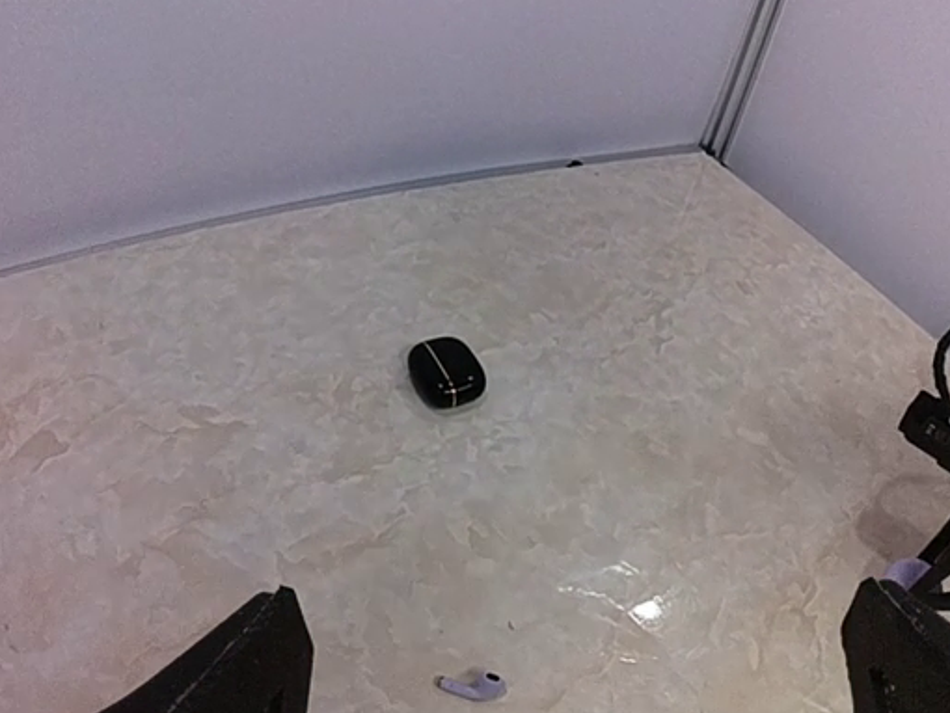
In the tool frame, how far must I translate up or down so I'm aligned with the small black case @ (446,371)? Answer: Down 13.6 cm
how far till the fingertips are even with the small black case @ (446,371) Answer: 29.8 cm
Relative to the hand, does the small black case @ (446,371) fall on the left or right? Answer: Left
